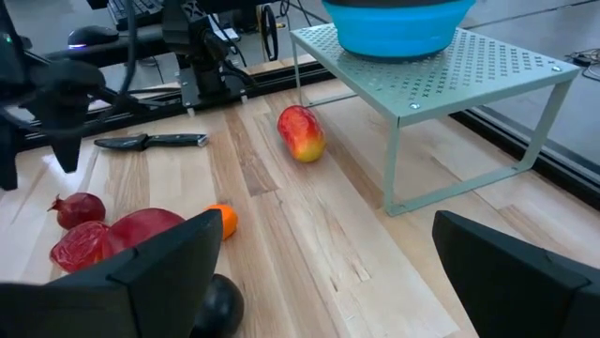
Which is closer to the gripper's fingertips, the blue bowl at <388, 33> or the red speckled fruit at <298, 127>? -> the blue bowl
left or right: which way does the perforated metal stand at <484, 70> go to reach the blue bowl at <388, 33>? -> left
To get the red speckled fruit at <298, 127> onto the perforated metal stand at <484, 70>, is the required image direction down or up? -> up
If the camera-carrying gripper advances 40 cm, do the fingertips stop short of the point even with the perforated metal stand at <484, 70>? Answer yes or no. -> no
